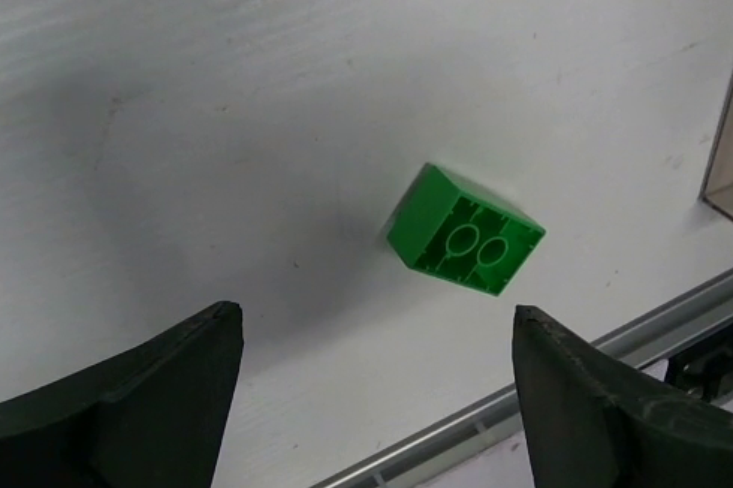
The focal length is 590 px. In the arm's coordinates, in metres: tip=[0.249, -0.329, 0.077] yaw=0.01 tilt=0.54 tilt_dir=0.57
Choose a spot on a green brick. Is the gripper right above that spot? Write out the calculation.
Green brick: at (455, 231)
Going straight down, the gripper lands at: (299, 210)
Offset right in the picture ~ 0.046 m
Offset up in the picture ~ -0.008 m
Picture right, in the arm's axes = (cos(yaw), sin(yaw)) = (cos(0.01), sin(0.01)) = (1.000, 0.010)
Picture up, in the arm's axes = (-sin(yaw), cos(yaw)) = (-0.010, 1.000)
Move = offset right * picture right + offset up * picture up = 0.046 * (1.000, 0.010) + (-0.008) * (-0.010, 1.000) = (0.046, -0.008) m
Goal = tip + move = (0.249, -0.329) + (0.046, -0.008) = (0.295, -0.337) m
Length of the move = sqrt(0.046**2 + (-0.008)**2) = 0.047 m
Lined up (within 0.02 m)? 0.047 >= 0.02, so no
